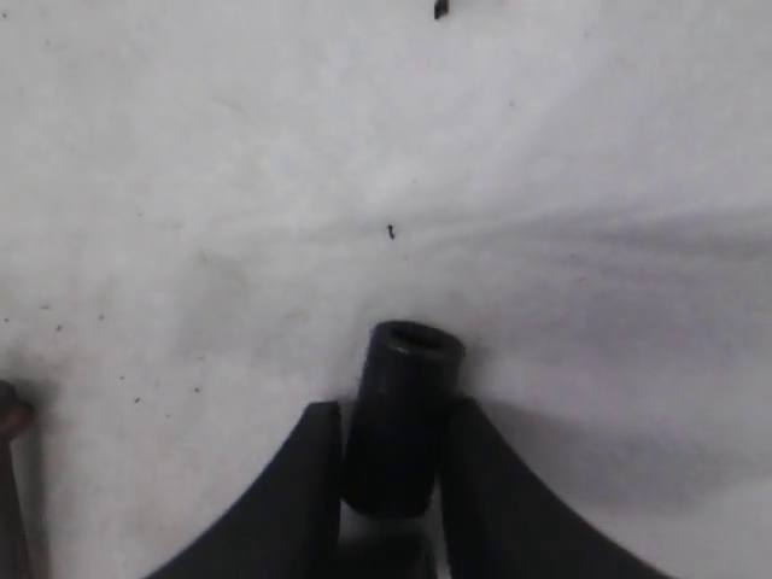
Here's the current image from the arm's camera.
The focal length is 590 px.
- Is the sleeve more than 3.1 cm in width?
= nope
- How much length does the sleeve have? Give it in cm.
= 3.6
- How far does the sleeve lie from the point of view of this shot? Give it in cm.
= 10.4
